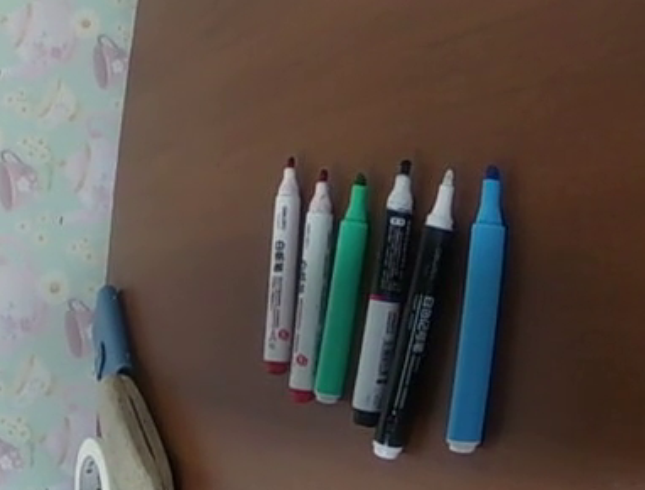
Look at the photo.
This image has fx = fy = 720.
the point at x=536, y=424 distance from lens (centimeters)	27.6
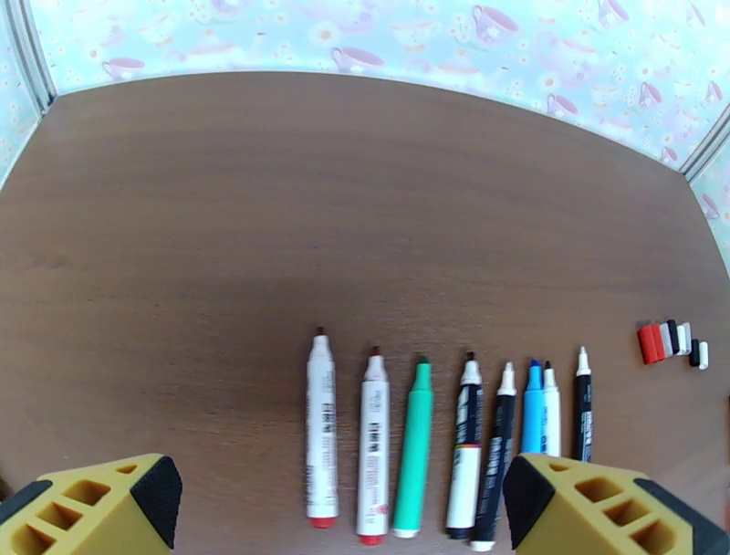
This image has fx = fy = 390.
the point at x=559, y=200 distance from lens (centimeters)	36.2
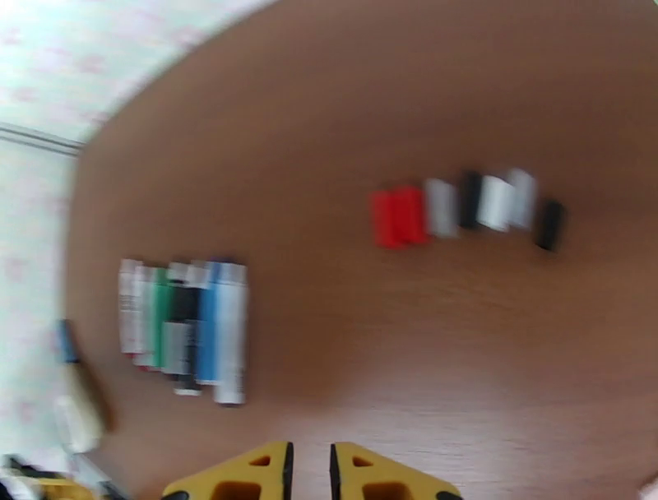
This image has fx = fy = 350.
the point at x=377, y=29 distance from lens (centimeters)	26.0
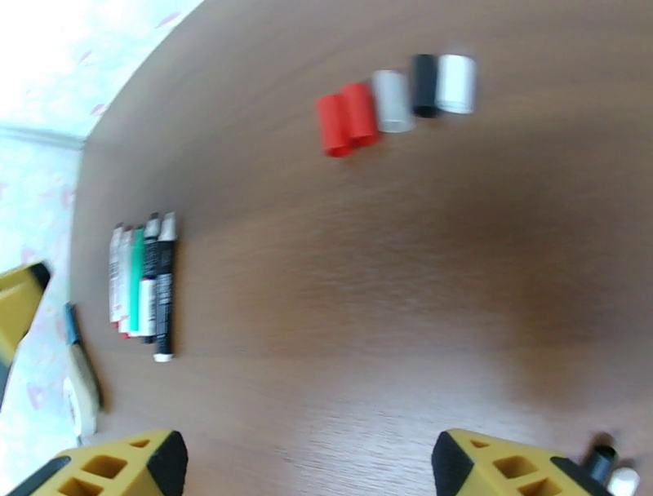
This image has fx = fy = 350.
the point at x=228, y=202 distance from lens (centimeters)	25.9
